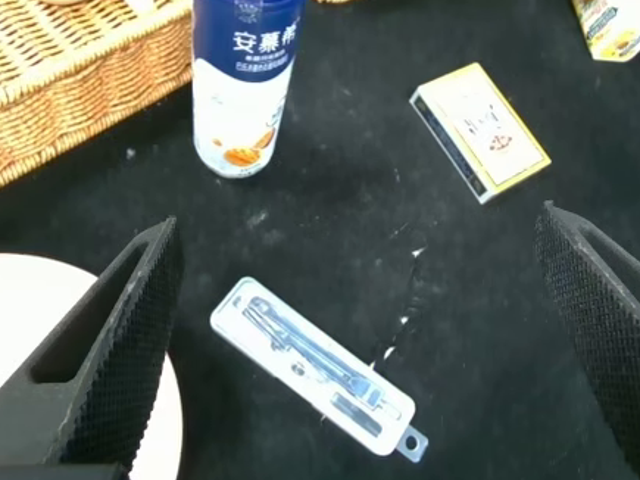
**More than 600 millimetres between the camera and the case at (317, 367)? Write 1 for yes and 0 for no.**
0

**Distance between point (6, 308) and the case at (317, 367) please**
158 millimetres

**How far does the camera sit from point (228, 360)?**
267 millimetres

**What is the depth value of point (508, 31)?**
414 millimetres

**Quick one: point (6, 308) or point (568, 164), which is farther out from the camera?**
point (568, 164)

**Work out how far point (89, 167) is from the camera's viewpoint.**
290 millimetres

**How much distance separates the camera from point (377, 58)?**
370 millimetres

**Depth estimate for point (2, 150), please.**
255 millimetres

